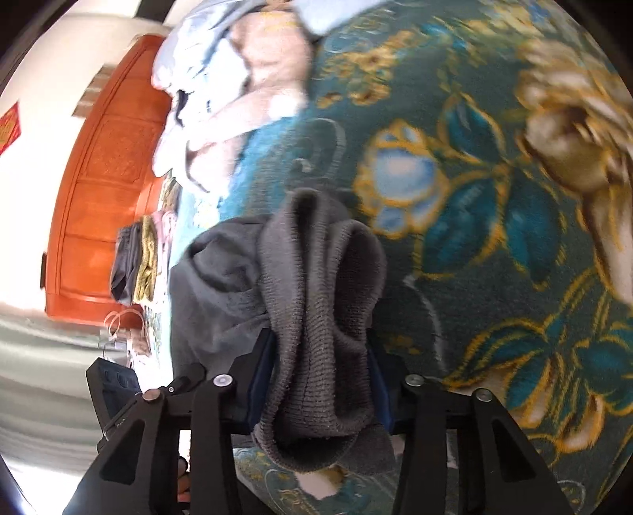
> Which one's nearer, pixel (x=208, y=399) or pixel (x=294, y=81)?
Pixel (x=208, y=399).
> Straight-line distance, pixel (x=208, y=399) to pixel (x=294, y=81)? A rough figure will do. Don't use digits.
Two hundred eighty-seven millimetres.
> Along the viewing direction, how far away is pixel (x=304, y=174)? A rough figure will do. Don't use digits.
Two hundred four millimetres.
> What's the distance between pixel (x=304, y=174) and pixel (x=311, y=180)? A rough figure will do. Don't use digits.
Twelve millimetres.
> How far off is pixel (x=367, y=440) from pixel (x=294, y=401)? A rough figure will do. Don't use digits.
Fifty-six millimetres.
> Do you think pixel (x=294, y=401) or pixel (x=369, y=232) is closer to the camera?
Pixel (x=294, y=401).
